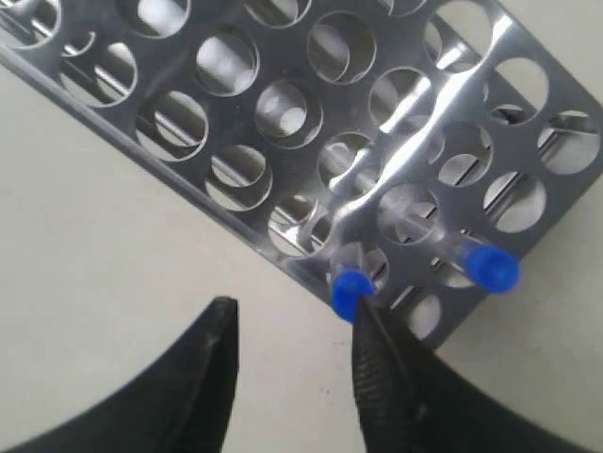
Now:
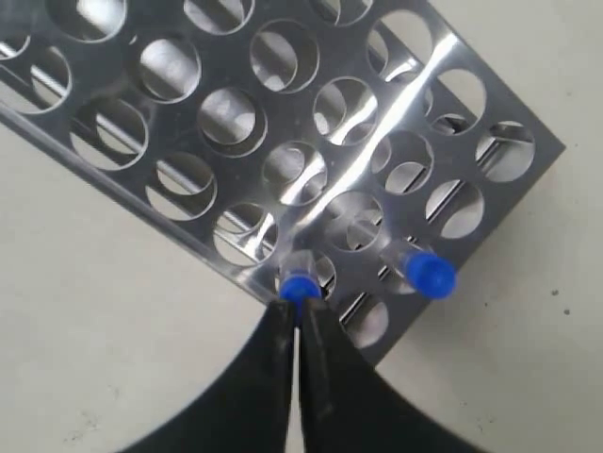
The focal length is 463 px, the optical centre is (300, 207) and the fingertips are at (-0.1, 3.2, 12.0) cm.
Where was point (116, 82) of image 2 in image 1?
[175, 77]
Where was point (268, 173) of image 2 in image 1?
[321, 165]
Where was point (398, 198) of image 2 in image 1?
[454, 190]
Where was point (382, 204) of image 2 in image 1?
[438, 196]
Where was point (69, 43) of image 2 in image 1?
[136, 39]
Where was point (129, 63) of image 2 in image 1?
[189, 58]
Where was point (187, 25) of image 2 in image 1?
[247, 19]
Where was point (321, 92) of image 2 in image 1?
[377, 83]
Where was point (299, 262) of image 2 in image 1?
[349, 255]
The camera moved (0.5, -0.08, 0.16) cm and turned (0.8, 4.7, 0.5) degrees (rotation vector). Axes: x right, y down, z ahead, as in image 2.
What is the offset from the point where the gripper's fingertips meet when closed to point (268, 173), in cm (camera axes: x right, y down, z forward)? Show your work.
Same point in image 1: (321, 165)
Lens distortion: small
Corrected for the turn = (321, 165) rotated by (-0.8, -4.7, -0.5) degrees = (283, 172)
Disparity in x = 283 - 268 = 15 px
Pixels from centre = 283 - 300 = -17 px
Depth = (focal length × move right - pixels from centre × move ahead) / disparity = (463 × 0.5 - (-17) × 0.16) / 15 = (231.5 - (-2.72)) / 15 = 234.22 / 15 = 15.6 cm
Right of the camera = (x - centre x) × depth / focal length = (268 - 300) × 15.6 / 463 = -1.1 cm
Down from the camera = (y - centre y) × depth / focal length = (173 - 207) × 15.6 / 463 = -1.1 cm
Offset = (right, down, depth) - fingertips = (-1.1, -1.1, 15.6) - (-0.1, 3.2, 12.0) = (-1.0, -4.3, 3.6) cm
Would the fingertips close on that exact spot? no
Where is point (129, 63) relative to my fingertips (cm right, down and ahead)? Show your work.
Same point in image 1: (189, 58)
Lens distortion: small
Corrected for the turn = (189, 58) rotated by (-0.8, -4.7, -0.5) degrees = (147, 63)
Disparity in x = 147 - 129 = 18 px
Pixels from centre = 147 - 300 = -153 px
Depth = (focal length × move right - pixels from centre × move ahead) / disparity = (463 × 0.5 - (-153) × 0.16) / 18 = (231.5 - (-24.48)) / 18 = 255.98 / 18 = 14.2 cm
Right of the camera = (x - centre x) × depth / focal length = (129 - 300) × 14.2 / 463 = -5.2 cm
Down from the camera = (y - centre y) × depth / focal length = (63 - 207) × 14.2 / 463 = -4.4 cm
Offset = (right, down, depth) - fingertips = (-5.2, -4.4, 14.2) - (-0.1, 3.2, 12.0) = (-5.1, -7.6, 2.2) cm
Would the fingertips close on that exact spot? no
